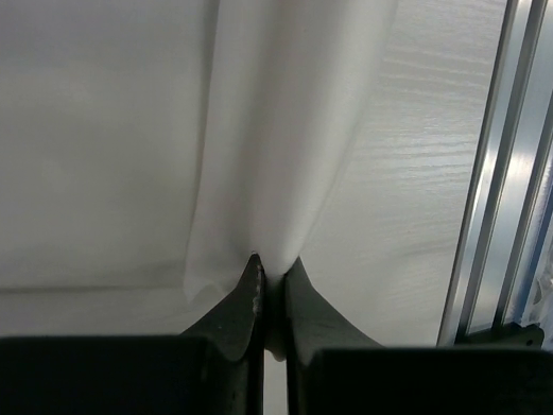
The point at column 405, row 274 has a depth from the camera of 0.212 meters.
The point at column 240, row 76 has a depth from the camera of 0.143 meters.
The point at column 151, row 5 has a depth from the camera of 0.127 meters.
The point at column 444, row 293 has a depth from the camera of 0.229 meters.
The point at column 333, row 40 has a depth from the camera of 0.140 meters.
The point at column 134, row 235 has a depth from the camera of 0.148 meters.
